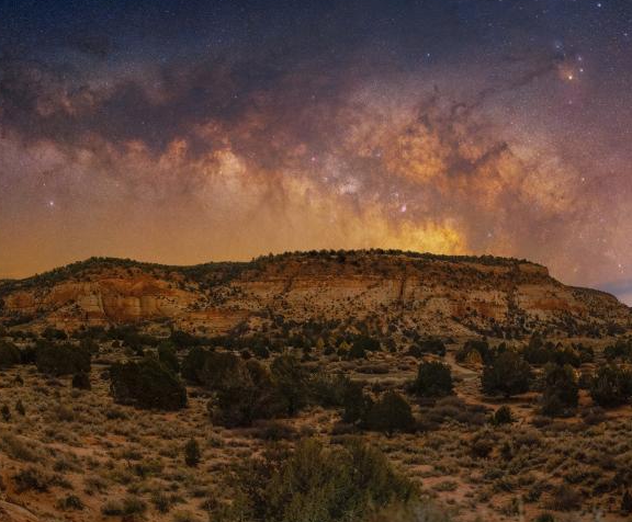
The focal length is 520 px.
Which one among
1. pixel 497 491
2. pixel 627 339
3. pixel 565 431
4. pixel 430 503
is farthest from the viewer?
pixel 627 339

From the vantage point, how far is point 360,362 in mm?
47010

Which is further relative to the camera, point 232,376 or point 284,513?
point 232,376

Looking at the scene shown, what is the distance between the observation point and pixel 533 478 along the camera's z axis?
18.0 metres

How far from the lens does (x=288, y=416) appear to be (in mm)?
28446

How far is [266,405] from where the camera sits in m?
26.8

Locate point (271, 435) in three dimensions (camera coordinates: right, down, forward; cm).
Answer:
(-199, 767, 2317)

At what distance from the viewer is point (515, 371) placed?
3371cm

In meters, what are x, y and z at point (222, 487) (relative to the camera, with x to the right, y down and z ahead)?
(-2.80, 6.71, 15.63)

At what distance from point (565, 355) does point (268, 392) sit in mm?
27752

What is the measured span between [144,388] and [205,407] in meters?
3.61

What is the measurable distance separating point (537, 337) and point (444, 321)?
16997mm

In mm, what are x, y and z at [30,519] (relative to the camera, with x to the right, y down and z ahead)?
(-5341, 4829, 9645)

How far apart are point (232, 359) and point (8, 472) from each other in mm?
22555

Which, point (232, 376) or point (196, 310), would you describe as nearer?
point (232, 376)

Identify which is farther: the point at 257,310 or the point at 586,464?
the point at 257,310

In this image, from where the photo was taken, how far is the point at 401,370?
45.9 metres

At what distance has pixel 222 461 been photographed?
19.1 m

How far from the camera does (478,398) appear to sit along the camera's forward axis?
112 feet

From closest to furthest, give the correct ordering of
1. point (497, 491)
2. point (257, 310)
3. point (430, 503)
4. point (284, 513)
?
point (430, 503) < point (284, 513) < point (497, 491) < point (257, 310)

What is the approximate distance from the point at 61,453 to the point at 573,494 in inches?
596

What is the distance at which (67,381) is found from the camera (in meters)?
31.5

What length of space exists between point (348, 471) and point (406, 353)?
44.7m
